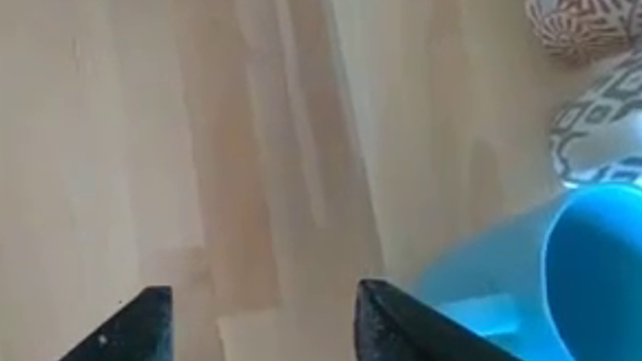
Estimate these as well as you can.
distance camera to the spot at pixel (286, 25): 56 cm
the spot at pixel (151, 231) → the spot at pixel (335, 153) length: 15 cm
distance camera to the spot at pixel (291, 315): 49 cm
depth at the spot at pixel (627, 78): 38 cm
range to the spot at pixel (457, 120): 41 cm
